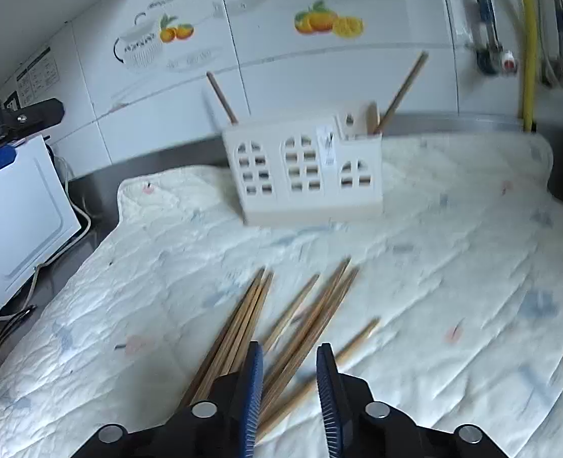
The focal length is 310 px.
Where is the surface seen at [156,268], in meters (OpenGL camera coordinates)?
(-0.164, -0.048, -0.385)

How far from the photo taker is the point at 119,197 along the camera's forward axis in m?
0.582

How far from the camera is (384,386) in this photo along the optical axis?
18.6 cm

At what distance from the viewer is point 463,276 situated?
26.2cm

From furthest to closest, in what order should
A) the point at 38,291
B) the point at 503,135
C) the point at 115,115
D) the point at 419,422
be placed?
the point at 115,115 → the point at 38,291 → the point at 503,135 → the point at 419,422

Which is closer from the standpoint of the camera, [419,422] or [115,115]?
[419,422]

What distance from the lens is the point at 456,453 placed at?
5.3 centimetres

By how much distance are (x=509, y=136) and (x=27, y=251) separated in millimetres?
864

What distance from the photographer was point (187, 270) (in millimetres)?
367

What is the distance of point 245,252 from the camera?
1.235 ft

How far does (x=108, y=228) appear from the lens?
0.613 metres

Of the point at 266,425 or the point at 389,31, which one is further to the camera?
the point at 389,31

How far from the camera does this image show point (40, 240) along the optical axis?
49.6 cm

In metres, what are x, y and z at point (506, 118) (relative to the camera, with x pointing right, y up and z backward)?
(0.349, 0.190, -0.375)

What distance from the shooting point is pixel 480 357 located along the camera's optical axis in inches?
7.14

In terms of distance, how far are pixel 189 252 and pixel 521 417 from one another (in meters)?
0.404

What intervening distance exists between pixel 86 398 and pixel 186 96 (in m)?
0.474

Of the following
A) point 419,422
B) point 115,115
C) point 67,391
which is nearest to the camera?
point 419,422

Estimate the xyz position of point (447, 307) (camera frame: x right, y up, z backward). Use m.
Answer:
(0.143, -0.063, -0.234)

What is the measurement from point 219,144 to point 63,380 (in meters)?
0.416

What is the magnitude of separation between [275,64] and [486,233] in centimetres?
38.1

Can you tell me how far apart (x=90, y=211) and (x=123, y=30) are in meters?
0.427

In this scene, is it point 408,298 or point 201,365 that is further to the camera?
point 408,298
